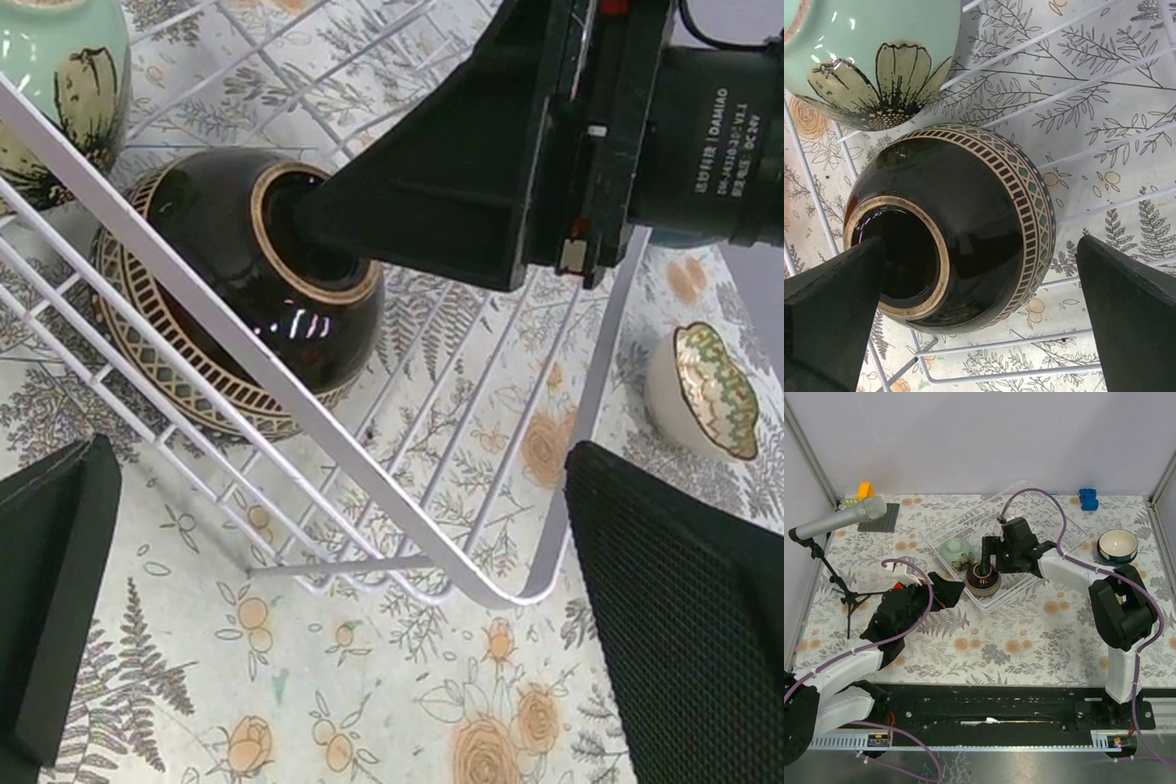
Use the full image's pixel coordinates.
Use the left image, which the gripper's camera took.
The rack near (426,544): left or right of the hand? right
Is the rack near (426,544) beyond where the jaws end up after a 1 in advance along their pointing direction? No
